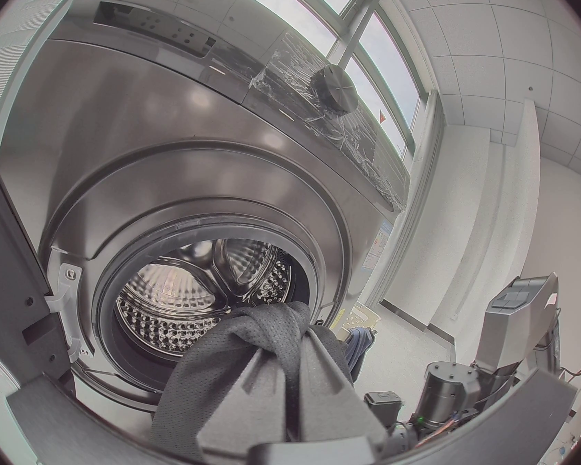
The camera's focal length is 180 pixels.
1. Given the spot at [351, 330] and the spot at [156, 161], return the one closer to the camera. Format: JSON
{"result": "spot at [156, 161]"}
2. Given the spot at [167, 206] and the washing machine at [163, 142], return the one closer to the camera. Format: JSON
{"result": "washing machine at [163, 142]"}
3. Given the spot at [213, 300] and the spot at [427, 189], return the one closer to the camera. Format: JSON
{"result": "spot at [213, 300]"}
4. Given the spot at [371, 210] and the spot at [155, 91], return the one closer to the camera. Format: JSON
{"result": "spot at [155, 91]"}
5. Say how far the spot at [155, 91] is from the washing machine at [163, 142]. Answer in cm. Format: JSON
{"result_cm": 4}
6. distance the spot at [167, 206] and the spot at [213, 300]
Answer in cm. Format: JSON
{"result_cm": 47}
